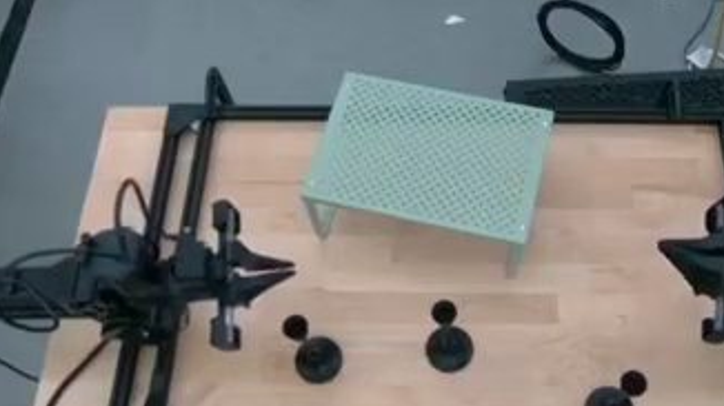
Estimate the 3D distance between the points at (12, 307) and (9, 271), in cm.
7.4
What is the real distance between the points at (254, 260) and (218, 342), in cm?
10.6
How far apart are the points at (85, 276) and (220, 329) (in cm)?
18.6
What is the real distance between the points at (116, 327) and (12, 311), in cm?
14.1
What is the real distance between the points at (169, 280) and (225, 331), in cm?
9.6
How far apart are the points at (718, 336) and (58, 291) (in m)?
0.772
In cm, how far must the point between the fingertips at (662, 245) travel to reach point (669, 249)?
1.0
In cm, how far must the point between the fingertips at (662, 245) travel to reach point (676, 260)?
2.4
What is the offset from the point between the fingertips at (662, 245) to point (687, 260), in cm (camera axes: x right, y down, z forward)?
2.6, 1.8, -0.7
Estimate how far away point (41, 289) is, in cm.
85.7
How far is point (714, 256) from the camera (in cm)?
83.7
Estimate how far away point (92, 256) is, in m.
0.783
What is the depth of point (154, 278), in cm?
84.6
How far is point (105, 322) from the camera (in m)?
0.914
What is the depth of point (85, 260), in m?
0.781
